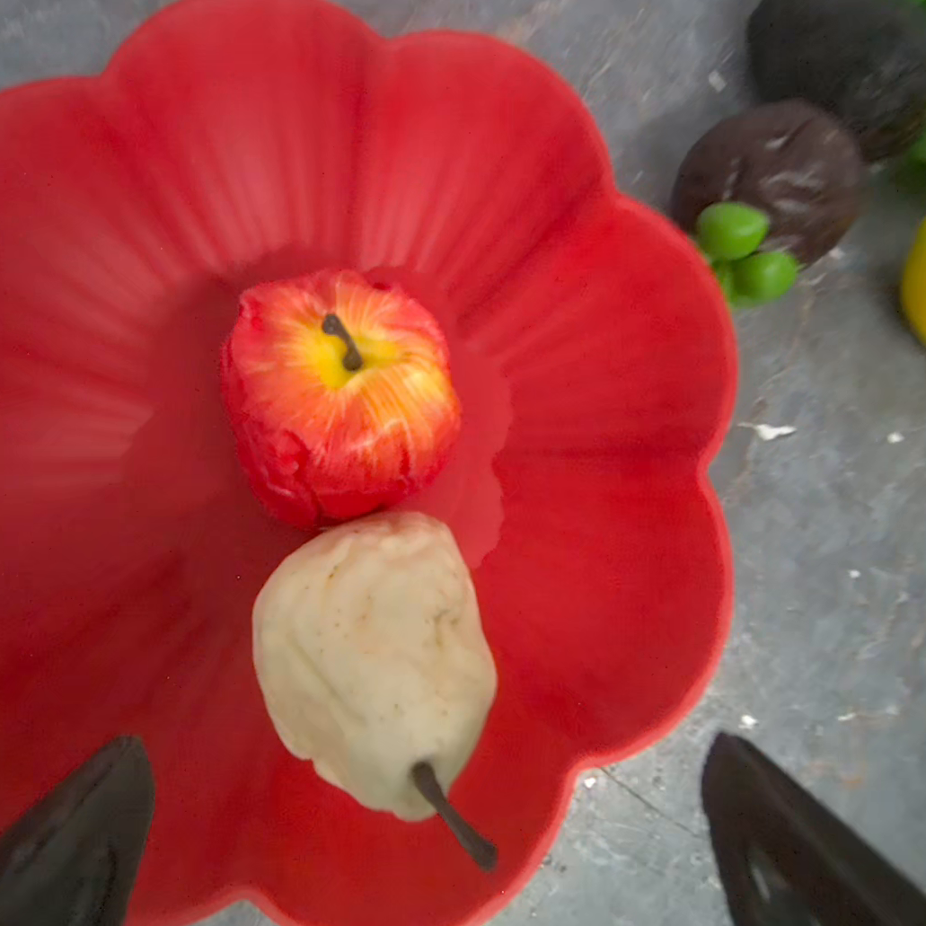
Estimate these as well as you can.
Operator: Would the red fruit bowl at (37, 542) overhang the gripper less than the red apple does?
Robot: No
Operator: Does a rightward nudge carry the red fruit bowl at (37, 542) toward the centre or away from the centre of the image?
Robot: Toward the centre
Operator: Someone facing the camera is told to glance toward the red fruit bowl at (37, 542). With 12 o'clock straight ahead, should they glance nearer 3 o'clock or 9 o'clock?
Robot: 3 o'clock
